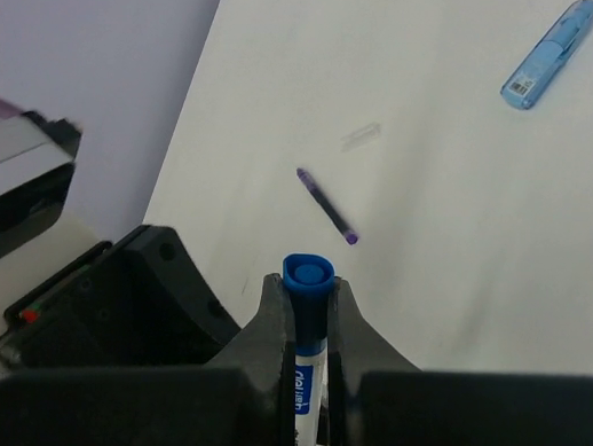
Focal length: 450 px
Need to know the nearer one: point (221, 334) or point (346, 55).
Closer: point (221, 334)
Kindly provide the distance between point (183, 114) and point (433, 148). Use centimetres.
It's about 44.0 centimeters.
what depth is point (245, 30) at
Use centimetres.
62.6 centimeters or so.
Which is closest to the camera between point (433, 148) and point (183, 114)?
Point (433, 148) is closer.
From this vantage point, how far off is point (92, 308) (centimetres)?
That's 17.5 centimeters.
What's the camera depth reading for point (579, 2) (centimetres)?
Around 30.8 centimeters.
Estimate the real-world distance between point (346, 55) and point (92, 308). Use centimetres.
Looks like 38.7 centimeters.
